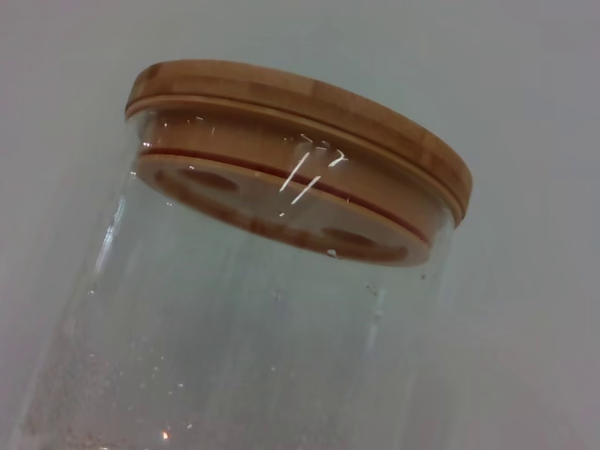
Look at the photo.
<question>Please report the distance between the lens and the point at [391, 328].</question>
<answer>0.358 m</answer>
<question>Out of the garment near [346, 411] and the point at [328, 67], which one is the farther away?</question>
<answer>I can't find the garment in this picture.</answer>
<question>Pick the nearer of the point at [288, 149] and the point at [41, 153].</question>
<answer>The point at [288, 149]</answer>
